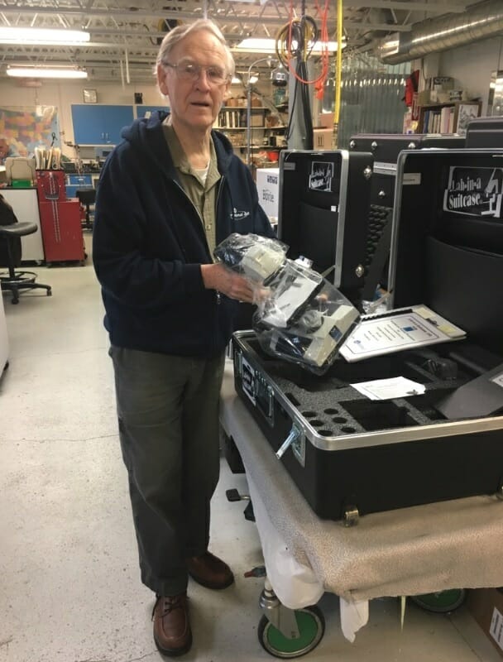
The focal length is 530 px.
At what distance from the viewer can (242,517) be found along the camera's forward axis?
2000 mm

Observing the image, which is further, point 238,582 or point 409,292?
point 238,582

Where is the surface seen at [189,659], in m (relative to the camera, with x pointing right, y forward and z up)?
(-0.17, 1.42, -0.88)

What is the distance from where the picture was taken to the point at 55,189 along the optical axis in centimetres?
578

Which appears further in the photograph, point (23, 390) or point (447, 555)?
point (23, 390)

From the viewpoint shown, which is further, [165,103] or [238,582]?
[238,582]

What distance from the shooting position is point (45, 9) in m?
5.73

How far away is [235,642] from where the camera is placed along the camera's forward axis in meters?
1.47

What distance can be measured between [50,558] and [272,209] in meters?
1.85

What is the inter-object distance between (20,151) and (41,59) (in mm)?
1947

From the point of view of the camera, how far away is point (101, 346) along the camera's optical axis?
12.5 ft

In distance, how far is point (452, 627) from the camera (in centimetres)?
150

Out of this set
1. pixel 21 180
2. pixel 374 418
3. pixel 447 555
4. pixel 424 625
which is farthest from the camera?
pixel 21 180

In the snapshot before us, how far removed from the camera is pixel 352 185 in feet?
4.08

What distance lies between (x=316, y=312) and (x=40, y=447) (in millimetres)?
1979

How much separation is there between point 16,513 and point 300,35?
2185 mm

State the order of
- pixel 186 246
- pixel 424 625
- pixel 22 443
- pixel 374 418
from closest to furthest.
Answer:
pixel 374 418 → pixel 186 246 → pixel 424 625 → pixel 22 443

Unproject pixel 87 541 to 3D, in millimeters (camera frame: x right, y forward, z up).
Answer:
(-584, 1886, -749)

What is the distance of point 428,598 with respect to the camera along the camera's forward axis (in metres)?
1.54

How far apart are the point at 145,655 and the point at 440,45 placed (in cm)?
667

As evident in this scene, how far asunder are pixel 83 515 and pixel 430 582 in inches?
60.8

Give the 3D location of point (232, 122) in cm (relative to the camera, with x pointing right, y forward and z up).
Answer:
(-36, 1023, 403)

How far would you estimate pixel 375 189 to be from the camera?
1.74 m
